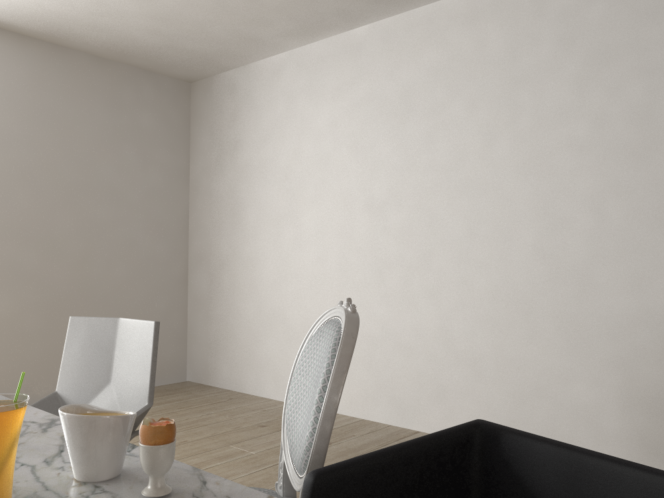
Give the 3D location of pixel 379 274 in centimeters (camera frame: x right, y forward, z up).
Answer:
(28, 345, -15)

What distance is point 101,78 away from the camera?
4155 mm

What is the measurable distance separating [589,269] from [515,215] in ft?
1.45

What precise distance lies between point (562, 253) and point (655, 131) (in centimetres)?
65

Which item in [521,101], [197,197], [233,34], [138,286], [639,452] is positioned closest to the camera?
[639,452]

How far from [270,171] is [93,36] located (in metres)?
1.42

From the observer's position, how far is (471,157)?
10.1 feet

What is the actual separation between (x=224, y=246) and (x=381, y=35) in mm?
1891

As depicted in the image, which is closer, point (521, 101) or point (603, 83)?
point (603, 83)

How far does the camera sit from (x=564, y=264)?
9.03ft

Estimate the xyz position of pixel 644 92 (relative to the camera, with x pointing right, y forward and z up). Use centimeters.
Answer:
(136, 255, 68)

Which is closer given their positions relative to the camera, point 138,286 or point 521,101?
point 521,101

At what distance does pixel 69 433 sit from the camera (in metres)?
0.85

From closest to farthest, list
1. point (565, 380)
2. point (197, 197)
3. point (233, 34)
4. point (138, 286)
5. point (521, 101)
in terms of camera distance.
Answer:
point (565, 380)
point (521, 101)
point (233, 34)
point (138, 286)
point (197, 197)

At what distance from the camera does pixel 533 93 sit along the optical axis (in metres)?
2.87

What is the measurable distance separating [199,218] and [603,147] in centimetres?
299

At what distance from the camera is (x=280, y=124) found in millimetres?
4033

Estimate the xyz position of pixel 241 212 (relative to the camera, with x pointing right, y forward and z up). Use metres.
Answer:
(-0.66, 4.28, 0.27)

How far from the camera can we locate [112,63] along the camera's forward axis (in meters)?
4.22

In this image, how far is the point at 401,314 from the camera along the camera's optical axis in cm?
334

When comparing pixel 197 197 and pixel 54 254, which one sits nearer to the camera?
pixel 54 254

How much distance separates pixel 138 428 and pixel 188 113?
2527mm

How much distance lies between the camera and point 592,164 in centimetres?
268
